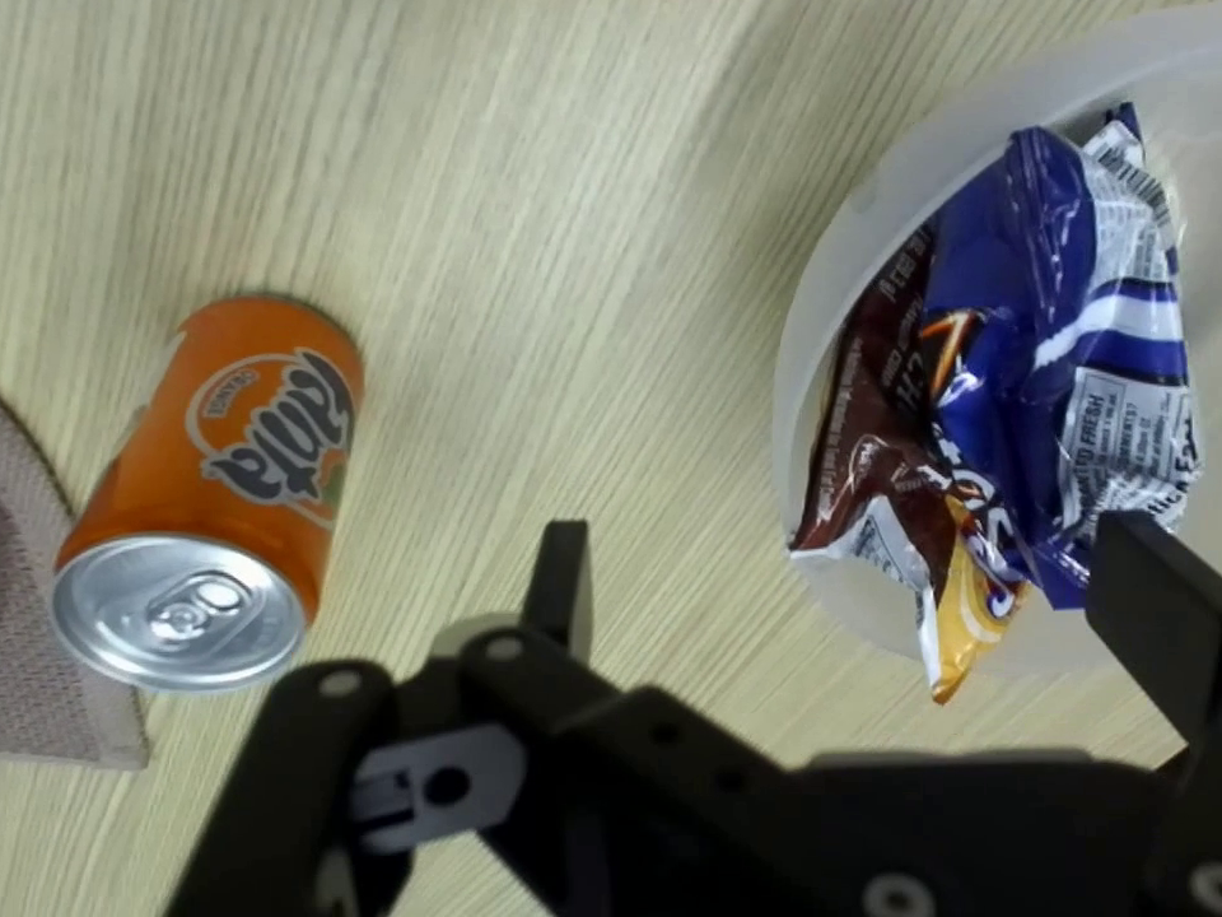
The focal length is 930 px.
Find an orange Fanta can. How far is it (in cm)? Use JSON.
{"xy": [237, 459], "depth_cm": 21.9}
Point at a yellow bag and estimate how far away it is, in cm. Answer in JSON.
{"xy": [971, 617], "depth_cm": 26.4}
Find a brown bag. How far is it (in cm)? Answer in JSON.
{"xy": [876, 473], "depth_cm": 24.6}
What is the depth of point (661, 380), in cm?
31.5
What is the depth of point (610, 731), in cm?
9.0
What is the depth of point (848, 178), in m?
0.277
